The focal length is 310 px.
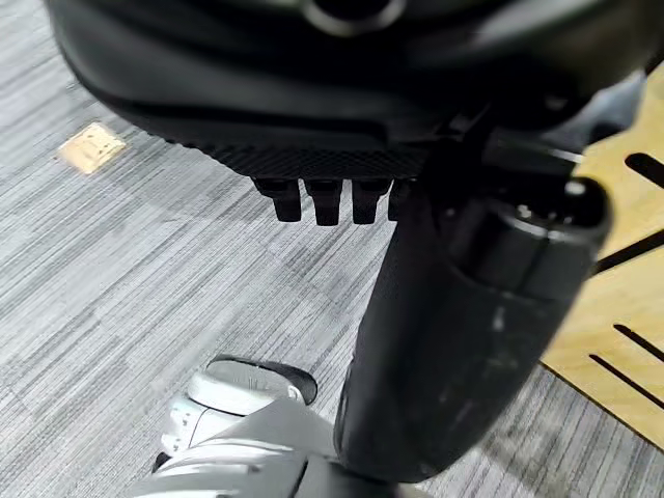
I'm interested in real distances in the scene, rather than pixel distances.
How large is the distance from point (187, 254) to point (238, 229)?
112 mm

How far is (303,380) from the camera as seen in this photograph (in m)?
0.566

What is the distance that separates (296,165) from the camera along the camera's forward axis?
0.082 m

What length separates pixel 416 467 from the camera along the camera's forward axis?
7.5cm

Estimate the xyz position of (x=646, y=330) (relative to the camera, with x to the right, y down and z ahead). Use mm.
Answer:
(349, 80, 366)

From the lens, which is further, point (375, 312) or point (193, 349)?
point (193, 349)

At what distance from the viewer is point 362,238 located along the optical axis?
2.267 feet

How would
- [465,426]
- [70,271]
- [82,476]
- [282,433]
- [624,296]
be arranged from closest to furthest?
[465,426]
[282,433]
[624,296]
[82,476]
[70,271]

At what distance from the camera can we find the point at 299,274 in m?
0.649

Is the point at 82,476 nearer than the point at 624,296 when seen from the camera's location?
No

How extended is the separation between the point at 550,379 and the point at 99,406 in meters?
0.834

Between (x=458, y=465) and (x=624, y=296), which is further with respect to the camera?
(x=458, y=465)

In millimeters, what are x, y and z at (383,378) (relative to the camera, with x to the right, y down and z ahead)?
(7, 24, 65)

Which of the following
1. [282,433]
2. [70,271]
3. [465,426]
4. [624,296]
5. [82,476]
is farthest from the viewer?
[70,271]

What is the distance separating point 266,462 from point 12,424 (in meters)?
0.714

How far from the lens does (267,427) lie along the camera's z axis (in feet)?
0.411

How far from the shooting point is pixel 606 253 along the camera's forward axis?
0.322 m

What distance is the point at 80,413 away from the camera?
0.530 meters

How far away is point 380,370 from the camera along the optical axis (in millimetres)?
66

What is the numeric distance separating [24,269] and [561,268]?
87.4cm

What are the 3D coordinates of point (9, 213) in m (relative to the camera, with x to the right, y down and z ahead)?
(-0.712, -0.102, 0.650)

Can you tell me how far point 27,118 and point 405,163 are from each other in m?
1.077

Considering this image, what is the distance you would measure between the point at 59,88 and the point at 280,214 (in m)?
1.018
